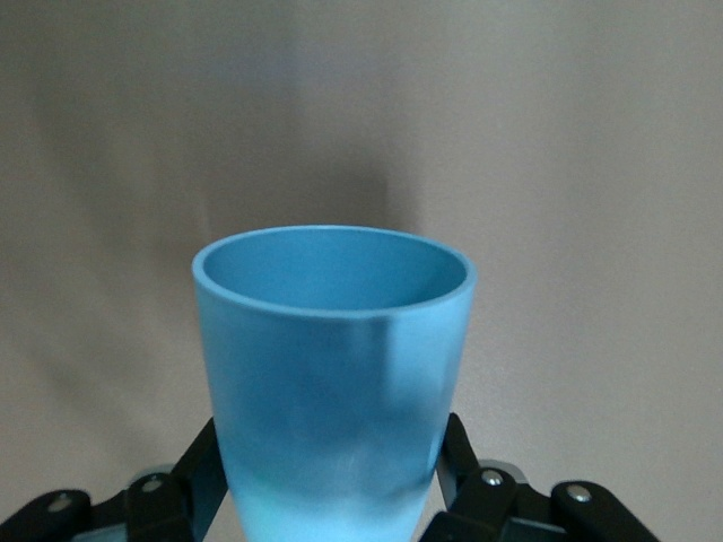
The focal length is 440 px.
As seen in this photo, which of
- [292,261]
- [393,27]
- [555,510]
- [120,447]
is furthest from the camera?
[120,447]

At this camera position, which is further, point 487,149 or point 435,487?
point 435,487

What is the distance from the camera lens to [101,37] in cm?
17.1

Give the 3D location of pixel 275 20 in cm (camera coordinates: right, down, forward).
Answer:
(-3.6, -10.1, 17.4)

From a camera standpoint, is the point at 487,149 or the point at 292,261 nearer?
the point at 292,261

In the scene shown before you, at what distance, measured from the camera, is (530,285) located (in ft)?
0.657

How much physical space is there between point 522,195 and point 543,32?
6.8cm

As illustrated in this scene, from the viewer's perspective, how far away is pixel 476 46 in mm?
181

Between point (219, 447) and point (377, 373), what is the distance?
5.8cm

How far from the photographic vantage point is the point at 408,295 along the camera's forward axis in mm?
157

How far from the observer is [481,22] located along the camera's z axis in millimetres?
179

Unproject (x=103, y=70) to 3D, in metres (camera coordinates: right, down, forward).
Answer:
(-0.104, -0.081, 0.173)

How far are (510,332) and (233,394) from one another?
13.7 centimetres

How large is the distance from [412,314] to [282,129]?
0.380 feet

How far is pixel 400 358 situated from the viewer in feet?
0.343

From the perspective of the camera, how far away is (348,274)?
163mm

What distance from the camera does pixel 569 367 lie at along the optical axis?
0.209m

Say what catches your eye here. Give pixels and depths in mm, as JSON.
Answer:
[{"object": "cup", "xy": [333, 339], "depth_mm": 98}]
